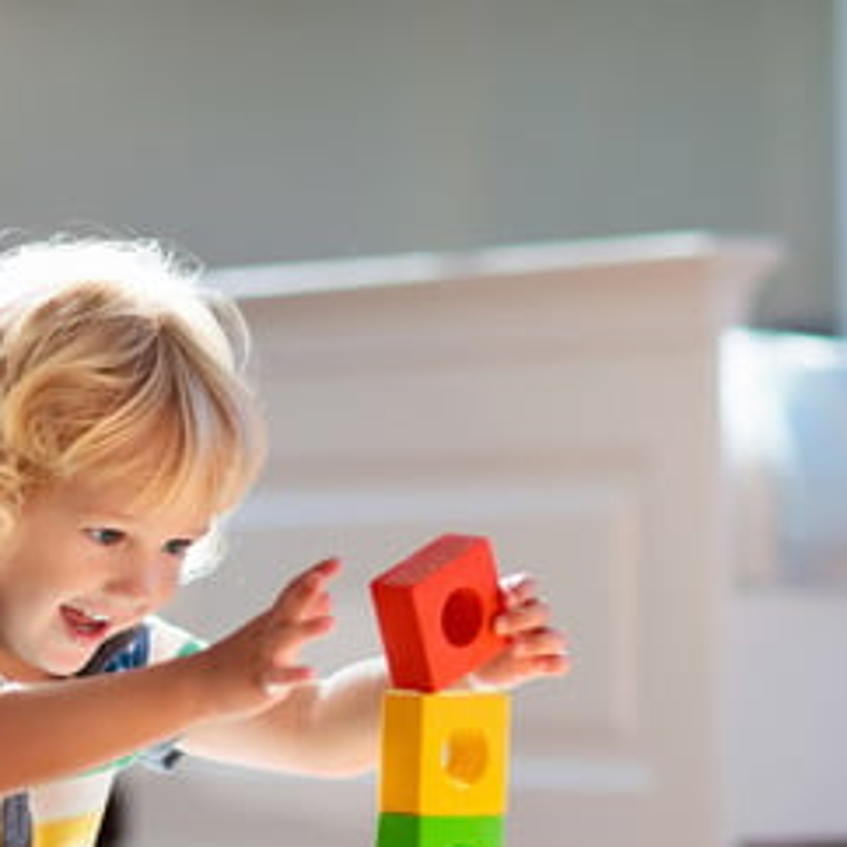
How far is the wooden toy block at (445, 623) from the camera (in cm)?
175.3
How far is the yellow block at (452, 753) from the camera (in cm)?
175.0
